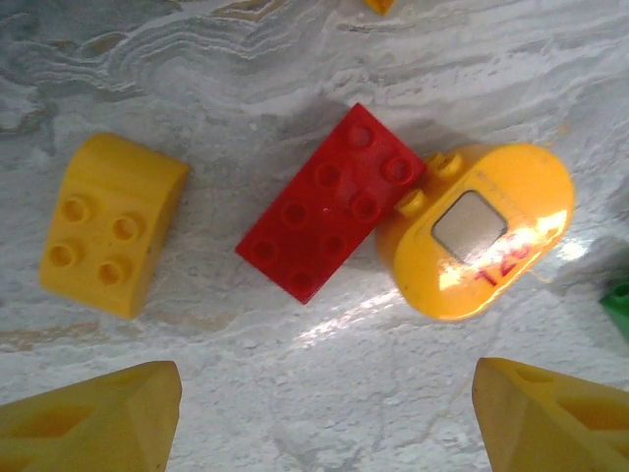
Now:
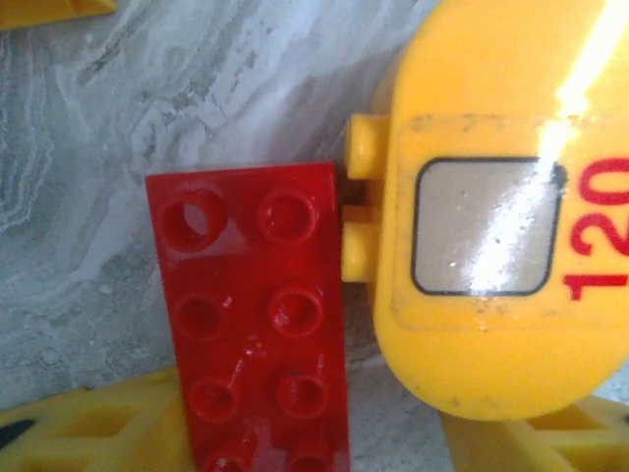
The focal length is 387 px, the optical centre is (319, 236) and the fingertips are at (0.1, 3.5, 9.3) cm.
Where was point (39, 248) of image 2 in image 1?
[239, 77]
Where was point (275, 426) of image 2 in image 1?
[308, 248]
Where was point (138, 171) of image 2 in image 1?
[325, 88]
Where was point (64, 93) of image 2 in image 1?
[326, 24]
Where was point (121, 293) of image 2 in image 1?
[259, 135]
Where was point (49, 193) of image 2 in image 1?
[271, 58]
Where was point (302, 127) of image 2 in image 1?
[412, 137]
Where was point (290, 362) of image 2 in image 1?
[340, 228]
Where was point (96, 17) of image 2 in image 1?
[372, 10]
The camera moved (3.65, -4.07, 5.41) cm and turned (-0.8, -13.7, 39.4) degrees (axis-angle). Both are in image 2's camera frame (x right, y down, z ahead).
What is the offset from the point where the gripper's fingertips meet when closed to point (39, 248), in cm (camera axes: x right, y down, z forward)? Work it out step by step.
Same point in image 1: (239, 77)
Lens distortion: small
Without the rotation = (239, 77) rotated by (0.8, 13.7, -39.4) degrees = (245, 132)
Shift in x = 245 - 39 = 206 px
Pixels from centre = 245 - 319 = -74 px
Depth = (focal length · move right - pixels from centre · move ahead) / shift = (387 · 3.65 - (-74) · 5.41) / 206 = (1412.55 - (-400.34)) / 206 = 1812.89 / 206 = 8.8 cm
Right of the camera = (x - centre x) · depth / focal length = (39 - 319) · 8.8 / 387 = -6.4 cm
Down from the camera = (y - centre y) · depth / focal length = (248 - 236) · 8.8 / 387 = 0.3 cm
Offset = (right, down, depth) - fingertips = (-6.4, 0.3, 8.8) - (0.1, 3.5, 9.3) = (-6.5, -3.2, -0.5) cm
Would the fingertips close on that exact spot? no
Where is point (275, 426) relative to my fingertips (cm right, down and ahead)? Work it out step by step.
Same point in image 1: (308, 248)
Lens distortion: small
Without the rotation = (308, 248) rotated by (0.8, 13.7, -39.4) degrees = (403, 216)
Shift in y = 216 - 426 = -210 px
Pixels from centre = 216 - 236 = -20 px
Depth = (focal length · move down - pixels from centre · move ahead) / shift = (387 · (-4.07) - (-20) · 5.41) / (-210) = (-1575.09 - (-108.2)) / (-210) = -1466.89 / (-210) = 7.0 cm
Right of the camera = (x - centre x) · depth / focal length = (275 - 319) · 7.0 / 387 = -0.8 cm
Down from the camera = (y - centre y) · depth / focal length = (426 - 236) · 7.0 / 387 = 3.4 cm
Offset = (right, down, depth) - fingertips = (-0.8, 3.4, 7.0) - (0.1, 3.5, 9.3) = (-0.9, -0.1, -2.3) cm
Would the fingertips close on that exact spot? maybe
